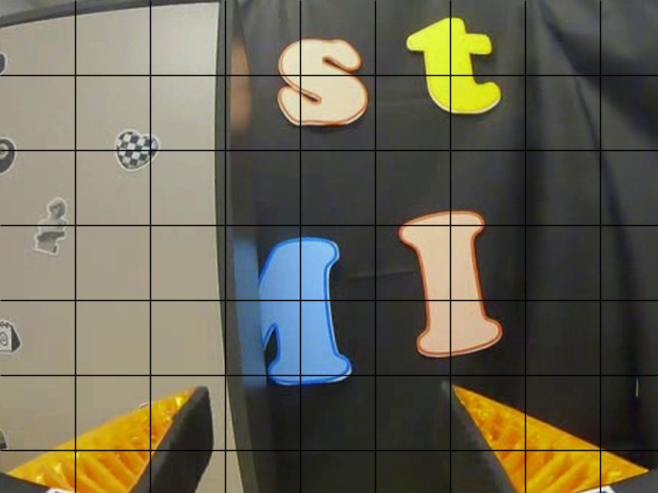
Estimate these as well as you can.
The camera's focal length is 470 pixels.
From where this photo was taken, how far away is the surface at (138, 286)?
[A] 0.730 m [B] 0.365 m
B
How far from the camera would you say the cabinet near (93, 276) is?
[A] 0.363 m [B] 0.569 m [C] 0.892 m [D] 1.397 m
A
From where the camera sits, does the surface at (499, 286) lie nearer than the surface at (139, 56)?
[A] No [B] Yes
A
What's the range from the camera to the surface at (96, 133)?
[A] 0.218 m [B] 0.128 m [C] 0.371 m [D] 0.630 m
C
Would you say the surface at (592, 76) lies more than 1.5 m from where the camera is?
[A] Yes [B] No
B
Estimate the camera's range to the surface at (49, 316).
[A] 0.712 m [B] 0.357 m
B
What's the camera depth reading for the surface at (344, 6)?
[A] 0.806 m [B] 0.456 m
A
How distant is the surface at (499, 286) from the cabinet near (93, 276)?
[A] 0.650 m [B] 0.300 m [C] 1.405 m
A
